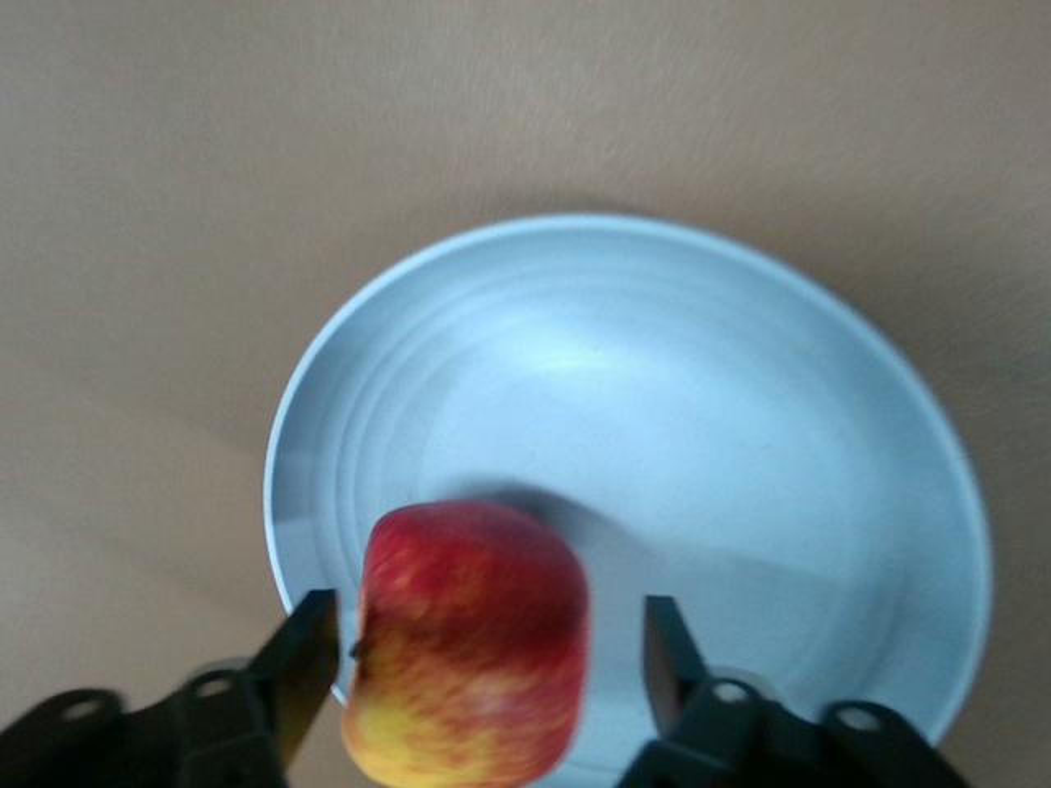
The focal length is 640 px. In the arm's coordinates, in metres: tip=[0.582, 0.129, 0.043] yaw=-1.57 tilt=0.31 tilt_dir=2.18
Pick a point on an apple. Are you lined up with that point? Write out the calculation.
Apple: at (465, 696)
Where the gripper would land: (490, 641)
Gap right in the picture: about 0.002 m
Gap up in the picture: about 0.003 m
Picture right, in the arm's axes = (cos(yaw), sin(yaw)) = (cos(-1.57), sin(-1.57)) = (0.001, -1.000)
Picture up, in the arm's axes = (-sin(yaw), cos(yaw)) = (1.000, 0.001)
Move = gap right * picture right + gap up * picture up = 0.002 * (0.001, -1.000) + 0.003 * (1.000, 0.001) = (0.003, -0.002) m
Target = tip + move = (0.582, 0.129) + (0.003, -0.002) = (0.585, 0.127) m
Length of the move = sqrt(0.003^2 + (-0.002)^2) = 0.004 m
Lined up (within 0.02 m)? 0.004 < 0.02, so yes
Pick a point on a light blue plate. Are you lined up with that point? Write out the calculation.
Light blue plate: at (641, 381)
Where the gripper would land: (490, 641)
Gap right in the picture: about 0.034 m
Gap up in the picture: about 0.061 m
Picture right, in the arm's axes = (cos(yaw), sin(yaw)) = (cos(-1.57), sin(-1.57)) = (0.001, -1.000)
Picture up, in the arm's axes = (-sin(yaw), cos(yaw)) = (1.000, 0.001)
Move = gap right * picture right + gap up * picture up = 0.034 * (0.001, -1.000) + 0.061 * (1.000, 0.001) = (0.061, -0.034) m
Target = tip + move = (0.582, 0.129) + (0.061, -0.034) = (0.643, 0.095) m
Length of the move = sqrt(0.061^2 + (-0.034)^2) = 0.070 m
Lined up (within 0.02 m)? 0.070 >= 0.02, so no
